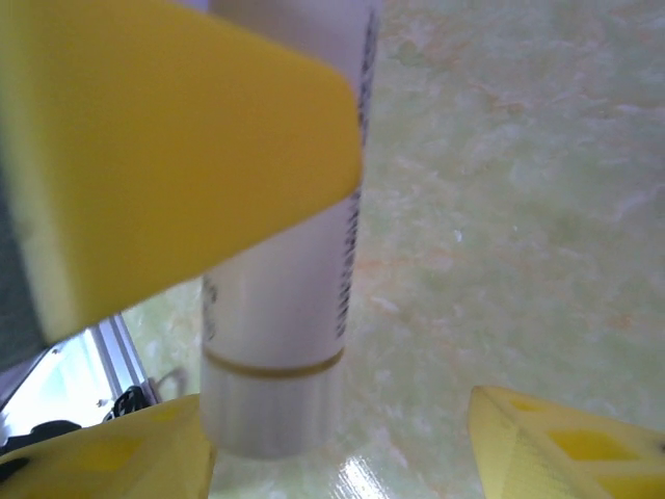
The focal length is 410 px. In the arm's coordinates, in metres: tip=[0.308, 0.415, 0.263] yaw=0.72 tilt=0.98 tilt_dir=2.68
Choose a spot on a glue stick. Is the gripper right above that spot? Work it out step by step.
Glue stick: pixel (281, 312)
Spot straight below the gripper: (342, 408)
Error right in the image ≈ 0.015 m (measured in the arm's xy plane; from this camera angle, the point appears left of the landing spot)
Error up in the image ≈ 0.009 m
Image right, in the arm's axes = (cos(yaw), sin(yaw)) = (cos(0.72), sin(0.72)) = (0.752, 0.659)
Image up, in the arm's axes = (-sin(yaw), cos(yaw)) = (-0.659, 0.752)
Move = error right × image right + error up × image up = 0.015 × (0.752, 0.659) + 0.009 × (-0.659, 0.752) = (0.005, 0.017) m
Goal = tip + move = (0.308, 0.415) + (0.005, 0.017) = (0.313, 0.432) m
Distance to move = √(0.005² + 0.017²) = 0.018 m
Lined up (within 0.02 m)? 0.018 < 0.02, so yes
